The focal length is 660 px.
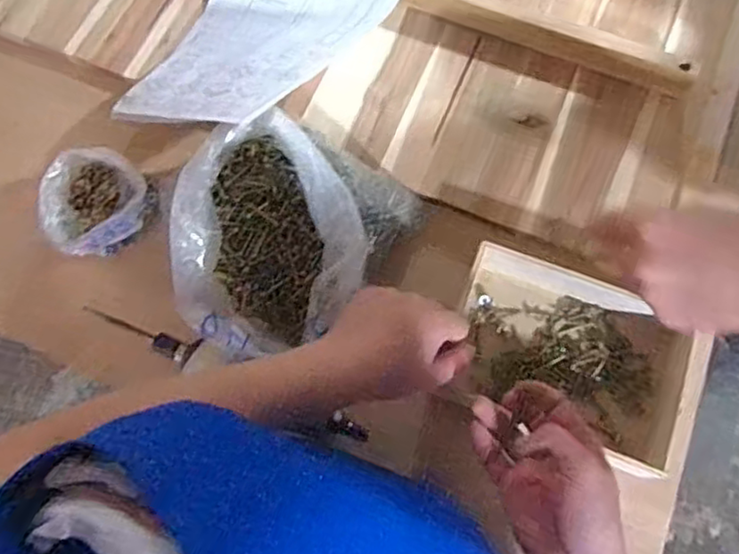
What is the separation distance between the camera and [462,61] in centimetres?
68.5

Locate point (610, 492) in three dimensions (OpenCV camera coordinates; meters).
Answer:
(0.153, 0.134, 0.448)

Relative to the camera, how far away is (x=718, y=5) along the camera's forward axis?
685mm

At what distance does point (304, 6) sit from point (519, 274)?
1.172 ft

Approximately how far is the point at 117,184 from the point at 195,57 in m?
0.157

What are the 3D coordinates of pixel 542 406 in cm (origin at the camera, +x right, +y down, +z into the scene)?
(12.5, 9.0, 49.8)

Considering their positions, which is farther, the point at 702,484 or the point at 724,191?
the point at 702,484

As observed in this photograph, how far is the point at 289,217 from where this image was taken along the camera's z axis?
60.6 cm

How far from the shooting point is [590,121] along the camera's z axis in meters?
0.660

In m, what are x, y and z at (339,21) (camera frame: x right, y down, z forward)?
(-0.032, -0.264, 0.649)

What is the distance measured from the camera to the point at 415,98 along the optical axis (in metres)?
0.675

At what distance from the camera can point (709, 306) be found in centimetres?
43.0

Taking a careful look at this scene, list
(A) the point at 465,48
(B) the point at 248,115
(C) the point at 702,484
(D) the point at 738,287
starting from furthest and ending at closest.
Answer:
1. (C) the point at 702,484
2. (A) the point at 465,48
3. (B) the point at 248,115
4. (D) the point at 738,287

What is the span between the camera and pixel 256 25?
67.4 centimetres

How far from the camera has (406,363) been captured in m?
0.496

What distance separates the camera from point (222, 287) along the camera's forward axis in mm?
598

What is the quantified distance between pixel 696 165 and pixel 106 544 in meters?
0.608

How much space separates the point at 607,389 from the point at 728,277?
21.7cm

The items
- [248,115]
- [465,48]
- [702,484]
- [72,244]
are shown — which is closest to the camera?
[248,115]

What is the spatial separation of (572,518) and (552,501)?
0.67 inches

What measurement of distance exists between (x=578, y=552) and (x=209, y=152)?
0.391m

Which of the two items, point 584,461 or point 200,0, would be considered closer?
point 584,461

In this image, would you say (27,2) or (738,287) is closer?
(738,287)
